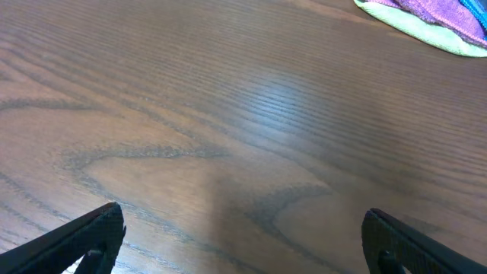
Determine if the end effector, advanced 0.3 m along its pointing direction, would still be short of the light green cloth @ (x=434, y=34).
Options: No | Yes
No
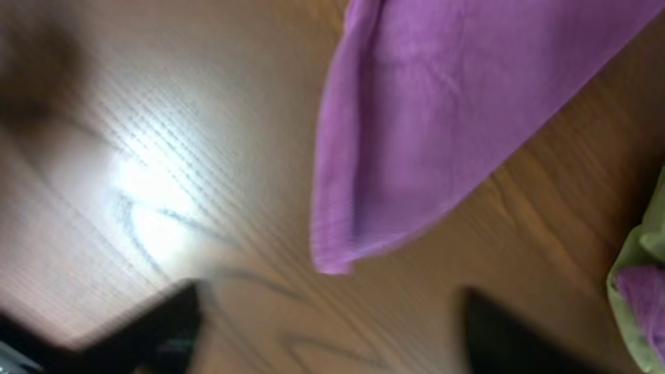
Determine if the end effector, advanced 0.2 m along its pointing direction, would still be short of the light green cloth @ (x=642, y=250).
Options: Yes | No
No
